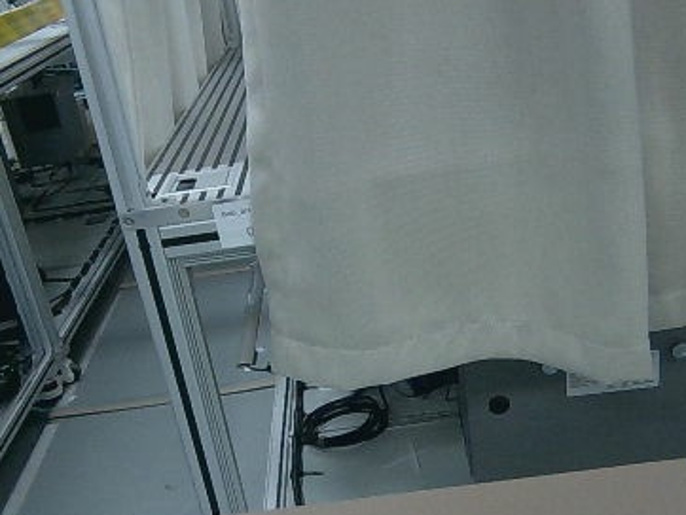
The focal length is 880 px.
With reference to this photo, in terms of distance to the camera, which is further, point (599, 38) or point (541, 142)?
point (541, 142)

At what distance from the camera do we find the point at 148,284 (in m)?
0.99

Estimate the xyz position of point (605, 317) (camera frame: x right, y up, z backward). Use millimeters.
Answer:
(280, -64, -930)

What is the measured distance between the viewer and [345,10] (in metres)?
0.86

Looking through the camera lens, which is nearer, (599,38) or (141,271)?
(599,38)

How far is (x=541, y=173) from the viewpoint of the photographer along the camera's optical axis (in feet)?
2.99

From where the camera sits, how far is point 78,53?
915 mm

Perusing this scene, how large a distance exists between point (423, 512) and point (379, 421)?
1.39 meters

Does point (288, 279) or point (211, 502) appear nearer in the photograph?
point (288, 279)

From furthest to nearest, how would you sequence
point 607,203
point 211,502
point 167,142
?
point 167,142, point 211,502, point 607,203

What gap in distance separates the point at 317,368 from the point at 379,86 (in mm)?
319

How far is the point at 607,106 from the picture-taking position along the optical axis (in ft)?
2.80

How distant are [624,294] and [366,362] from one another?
0.946 ft

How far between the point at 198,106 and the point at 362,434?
2.370ft

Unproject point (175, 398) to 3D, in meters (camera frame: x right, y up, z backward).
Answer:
(-0.200, -0.169, -1.043)

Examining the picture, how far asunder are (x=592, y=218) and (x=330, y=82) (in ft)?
0.98

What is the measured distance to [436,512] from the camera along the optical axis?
1.271 ft

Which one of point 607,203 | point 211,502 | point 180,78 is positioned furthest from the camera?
point 180,78

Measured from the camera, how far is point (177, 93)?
1.36m

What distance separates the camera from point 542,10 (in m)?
0.85

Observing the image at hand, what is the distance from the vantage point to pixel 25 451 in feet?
6.59

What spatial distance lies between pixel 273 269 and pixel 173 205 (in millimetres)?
127

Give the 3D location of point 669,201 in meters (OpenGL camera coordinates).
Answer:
(0.347, 0.059, -0.935)
